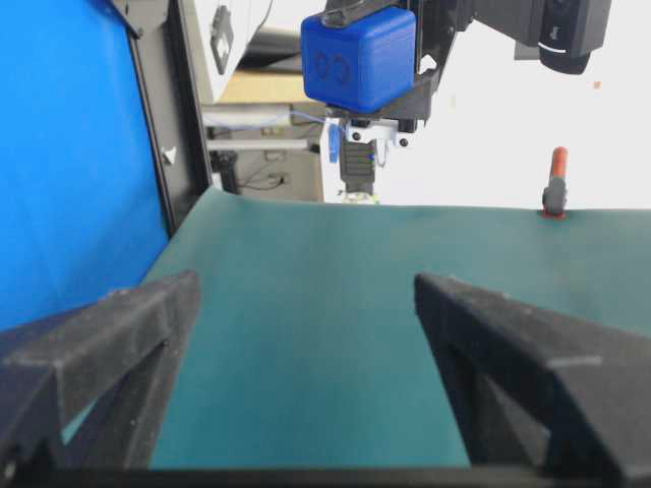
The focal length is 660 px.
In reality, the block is 0.056 m wide.
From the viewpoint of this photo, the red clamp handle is 0.965 m away.
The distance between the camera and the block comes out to 0.293 m.
